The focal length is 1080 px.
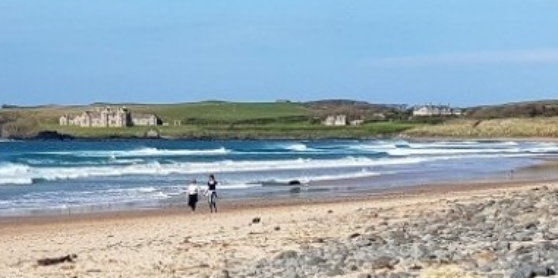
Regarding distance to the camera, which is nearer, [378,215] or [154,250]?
[154,250]

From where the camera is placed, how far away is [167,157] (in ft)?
253

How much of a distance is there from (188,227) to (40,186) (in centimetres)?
2198

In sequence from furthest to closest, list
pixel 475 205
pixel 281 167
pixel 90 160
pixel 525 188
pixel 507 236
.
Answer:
1. pixel 90 160
2. pixel 281 167
3. pixel 525 188
4. pixel 475 205
5. pixel 507 236

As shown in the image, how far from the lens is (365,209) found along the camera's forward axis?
79.9 feet

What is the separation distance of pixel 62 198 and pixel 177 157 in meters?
42.1

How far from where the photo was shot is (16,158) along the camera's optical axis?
72538mm

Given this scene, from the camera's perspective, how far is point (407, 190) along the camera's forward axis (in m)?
34.9

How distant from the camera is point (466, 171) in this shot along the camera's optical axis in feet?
160

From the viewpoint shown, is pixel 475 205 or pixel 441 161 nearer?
pixel 475 205

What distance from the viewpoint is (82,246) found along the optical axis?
18.2m

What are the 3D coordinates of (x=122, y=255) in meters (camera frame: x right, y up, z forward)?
(-2.32, -1.72, 15.85)

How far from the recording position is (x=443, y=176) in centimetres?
4503

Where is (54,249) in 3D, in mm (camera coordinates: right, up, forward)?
(-3745, -1849, 17853)

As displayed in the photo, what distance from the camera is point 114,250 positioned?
16.7 metres

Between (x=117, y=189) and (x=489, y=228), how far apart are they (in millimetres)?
25698

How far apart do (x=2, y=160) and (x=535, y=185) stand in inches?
1706

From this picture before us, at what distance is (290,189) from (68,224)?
1443 cm

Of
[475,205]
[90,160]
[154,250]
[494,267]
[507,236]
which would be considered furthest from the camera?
[90,160]

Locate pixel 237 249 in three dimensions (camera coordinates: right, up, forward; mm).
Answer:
(-606, -1627, 15821)

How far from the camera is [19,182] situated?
45670mm

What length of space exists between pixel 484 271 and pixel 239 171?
44.2m
